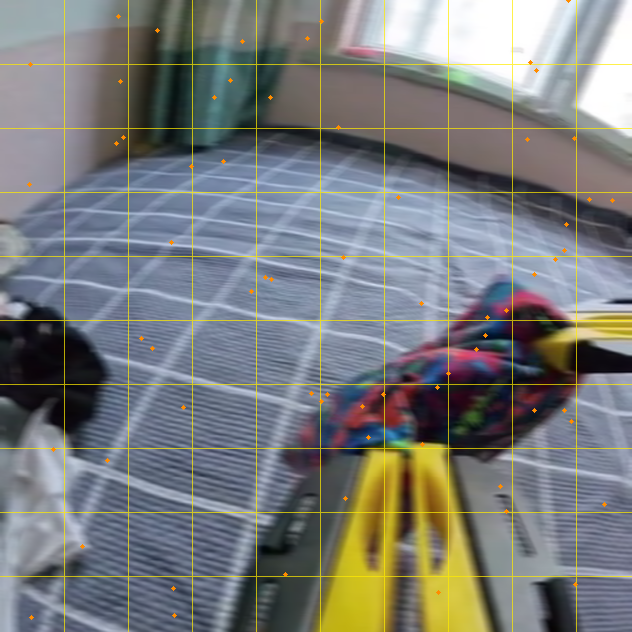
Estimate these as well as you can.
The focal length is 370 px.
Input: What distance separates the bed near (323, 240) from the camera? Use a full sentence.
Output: The camera's distance to the bed near (323, 240) comes out to 30.8 inches.
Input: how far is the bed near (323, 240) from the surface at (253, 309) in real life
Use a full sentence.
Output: Measured in 3D, the distance from the surface at (253, 309) to the bed near (323, 240) is 10.7 inches.
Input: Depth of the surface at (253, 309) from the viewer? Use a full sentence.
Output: The distance from the camera to the surface at (253, 309) is 22.8 inches.
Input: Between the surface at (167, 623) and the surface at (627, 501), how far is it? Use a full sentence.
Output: The direct distance between the surface at (627, 501) and the surface at (167, 623) works out to 23.3 inches.
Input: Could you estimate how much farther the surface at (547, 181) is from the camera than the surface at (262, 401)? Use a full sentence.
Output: Relative to the camera, the surface at (547, 181) is deeper than the surface at (262, 401) by 35.4 inches.
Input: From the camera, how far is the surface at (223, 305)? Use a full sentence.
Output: The camera sees the surface at (223, 305) at a depth of 22.7 inches.
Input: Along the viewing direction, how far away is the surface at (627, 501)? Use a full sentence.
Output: The surface at (627, 501) has a depth from the camera of 13.2 inches.
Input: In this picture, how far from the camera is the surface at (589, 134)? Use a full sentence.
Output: The camera sees the surface at (589, 134) at a depth of 47.2 inches.
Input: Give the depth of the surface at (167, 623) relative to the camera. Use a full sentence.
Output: From the lens, the surface at (167, 623) is about 9.1 inches away.
